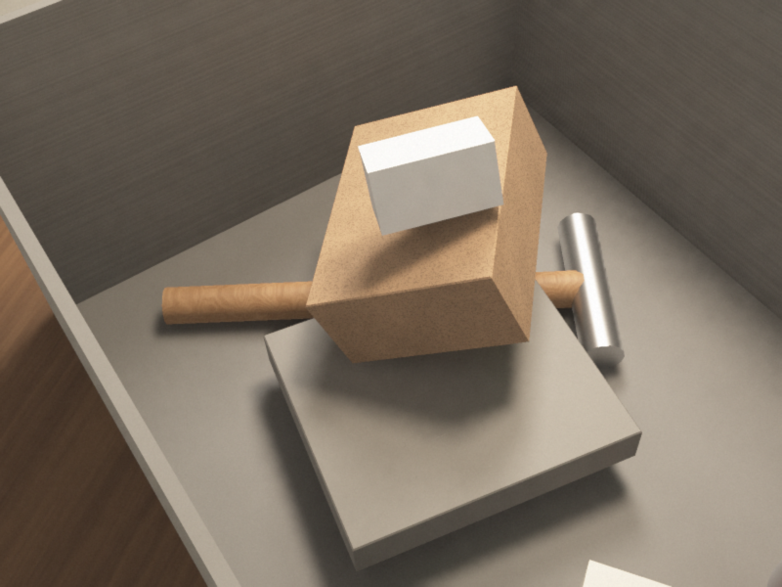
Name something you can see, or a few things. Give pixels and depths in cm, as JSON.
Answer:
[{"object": "block", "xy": [432, 175], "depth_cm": 46.2}]

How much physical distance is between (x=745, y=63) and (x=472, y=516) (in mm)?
300

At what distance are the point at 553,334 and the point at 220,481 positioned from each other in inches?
8.55

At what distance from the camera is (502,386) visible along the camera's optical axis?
0.532 meters

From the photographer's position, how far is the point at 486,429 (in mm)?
514

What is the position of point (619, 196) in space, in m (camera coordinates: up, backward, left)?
(0.072, -0.681, -0.168)

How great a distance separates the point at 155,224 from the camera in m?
0.629

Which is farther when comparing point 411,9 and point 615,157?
point 615,157

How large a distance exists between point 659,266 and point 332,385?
0.252m

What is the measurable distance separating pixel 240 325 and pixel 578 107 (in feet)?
0.971

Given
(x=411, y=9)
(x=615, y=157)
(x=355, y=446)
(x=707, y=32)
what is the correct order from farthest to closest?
(x=615, y=157) > (x=411, y=9) > (x=707, y=32) > (x=355, y=446)

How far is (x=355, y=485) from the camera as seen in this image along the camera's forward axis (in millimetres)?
496

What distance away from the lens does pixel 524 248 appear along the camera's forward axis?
51.4 centimetres

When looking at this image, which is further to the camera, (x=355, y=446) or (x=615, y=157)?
(x=615, y=157)

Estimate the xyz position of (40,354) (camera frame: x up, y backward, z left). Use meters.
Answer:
(-0.041, -0.615, 0.233)

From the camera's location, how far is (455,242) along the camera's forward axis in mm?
486

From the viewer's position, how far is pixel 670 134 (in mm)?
616

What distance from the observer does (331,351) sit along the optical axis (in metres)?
0.553
